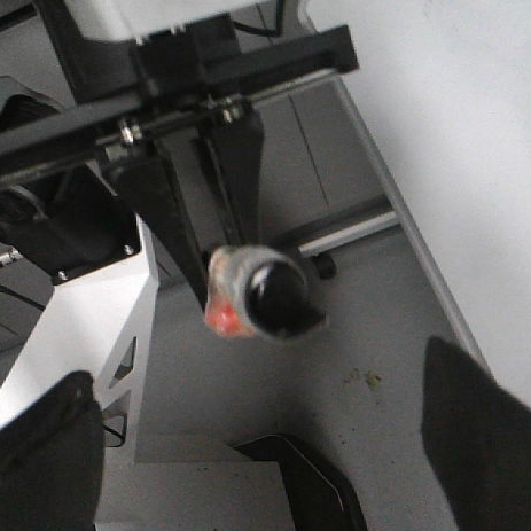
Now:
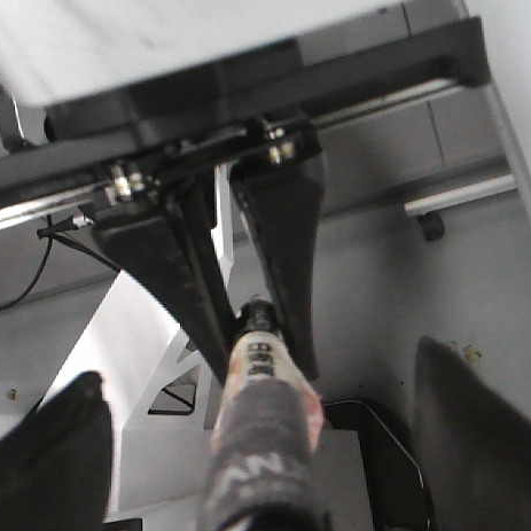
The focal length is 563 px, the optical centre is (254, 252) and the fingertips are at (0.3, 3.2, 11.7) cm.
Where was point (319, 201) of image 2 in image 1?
[261, 149]
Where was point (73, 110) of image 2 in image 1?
[92, 79]
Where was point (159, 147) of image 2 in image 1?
[151, 108]
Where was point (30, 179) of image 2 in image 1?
[55, 138]
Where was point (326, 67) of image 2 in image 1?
[257, 53]
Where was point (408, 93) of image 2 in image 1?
[308, 78]
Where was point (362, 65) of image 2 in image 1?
[280, 53]
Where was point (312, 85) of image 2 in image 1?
[250, 65]
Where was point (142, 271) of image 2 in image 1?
[141, 202]
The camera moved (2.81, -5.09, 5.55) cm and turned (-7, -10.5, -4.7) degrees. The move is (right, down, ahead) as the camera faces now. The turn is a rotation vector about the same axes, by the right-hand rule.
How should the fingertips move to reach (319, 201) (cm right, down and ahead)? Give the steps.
Match in image 1: (261, 149)
Lens distortion: small
With the camera's turn undone = (261, 149) rotated by (7, 10.5, 4.7) degrees = (379, 78)
Parallax in y = 78 − 201 = -123 px
Pixels from centre = 78 − 252 = -174 px
Depth = (focal length × move down − pixels from centre × move ahead) / parallax = (563 × (-5.09) − (-174) × 5.55) / (-123) = (-2865.67 − (-965.7)) / (-123) = -1899.97 / (-123) = 15.4 cm
Right of the camera = (x − centre x) × depth / focal length = (319 − 254) × 15.4 / 563 = 1.8 cm
Down from the camera = (y − centre y) × depth / focal length = (201 − 252) × 15.4 / 563 = -1.4 cm
From the fingertips = (right, down, depth) − fingertips = (1.8, -1.4, 15.4) − (0.3, 3.2, 11.7) = (1.5, -4.6, 3.7) cm
Is that point where the fingertips would close? no
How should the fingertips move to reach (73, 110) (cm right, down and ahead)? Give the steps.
Match in image 1: (92, 79)
Lens distortion: small
With the camera's turn undone = (92, 79) rotated by (7, 10.5, 4.7) degrees = (212, -1)
Parallax in x = 212 − 73 = 139 px
Pixels from centre = 212 − 254 = -42 px
Depth = (focal length × move right − pixels from centre × move ahead) / parallax = (563 × 2.81 − (-42) × 5.55) / 139 = (1582.03 − (-233.1)) / 139 = 1815.13 / 139 = 13.1 cm
Right of the camera = (x − centre x) × depth / focal length = (73 − 254) × 13.1 / 563 = -4.2 cm
Down from the camera = (y − centre y) × depth / focal length = (110 − 252) × 13.1 / 563 = -3.3 cm
From the fingertips = (right, down, depth) − fingertips = (-4.2, -3.3, 13.1) − (0.3, 3.2, 11.7) = (-4.5, -6.5, 1.4) cm
Is that point where the fingertips would close? no
